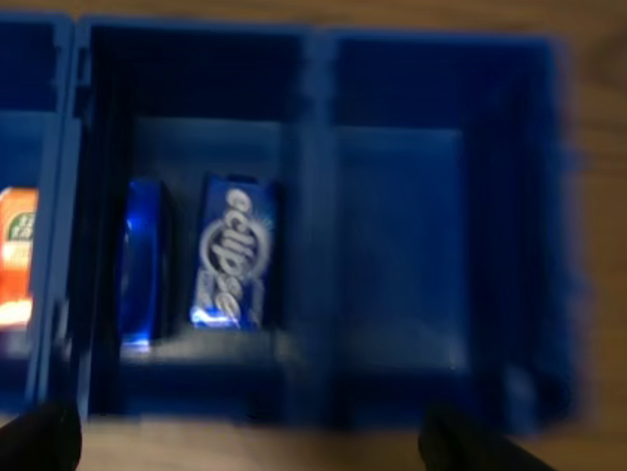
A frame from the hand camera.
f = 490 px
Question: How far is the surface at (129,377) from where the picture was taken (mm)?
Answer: About 229 mm

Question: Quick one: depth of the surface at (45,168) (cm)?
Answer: About 17.4 cm

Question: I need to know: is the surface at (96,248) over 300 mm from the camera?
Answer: No

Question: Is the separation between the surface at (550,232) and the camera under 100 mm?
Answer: No

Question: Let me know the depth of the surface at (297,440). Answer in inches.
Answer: About 9.7 in

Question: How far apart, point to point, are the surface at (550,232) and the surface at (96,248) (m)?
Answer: About 0.185 m

